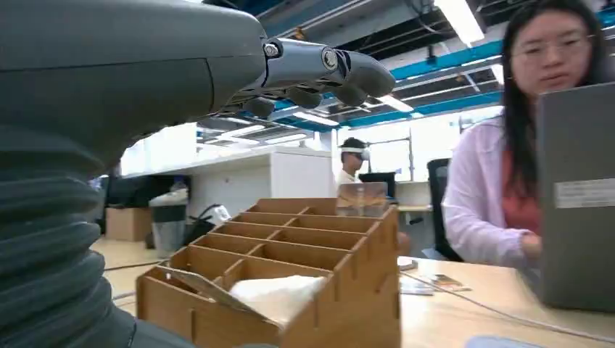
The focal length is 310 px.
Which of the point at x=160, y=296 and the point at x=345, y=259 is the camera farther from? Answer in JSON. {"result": "point at x=160, y=296"}
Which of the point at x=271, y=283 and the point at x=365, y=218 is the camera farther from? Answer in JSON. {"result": "point at x=365, y=218"}
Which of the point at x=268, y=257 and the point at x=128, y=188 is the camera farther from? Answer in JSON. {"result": "point at x=128, y=188"}
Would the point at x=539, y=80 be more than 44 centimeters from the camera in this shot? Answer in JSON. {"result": true}
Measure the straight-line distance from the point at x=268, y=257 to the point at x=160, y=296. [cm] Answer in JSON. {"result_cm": 9.9}
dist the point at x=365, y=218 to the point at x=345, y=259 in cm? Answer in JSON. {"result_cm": 6.4}
